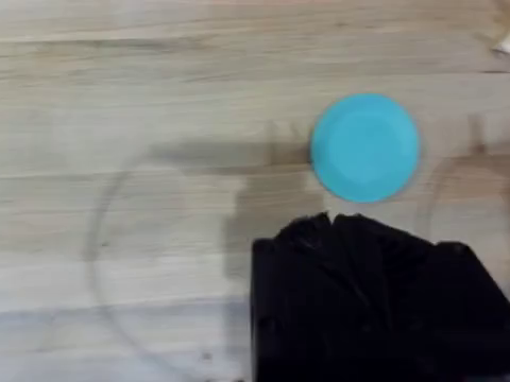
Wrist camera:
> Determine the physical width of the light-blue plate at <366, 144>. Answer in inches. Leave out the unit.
4.5
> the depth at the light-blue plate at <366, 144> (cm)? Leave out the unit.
41.4
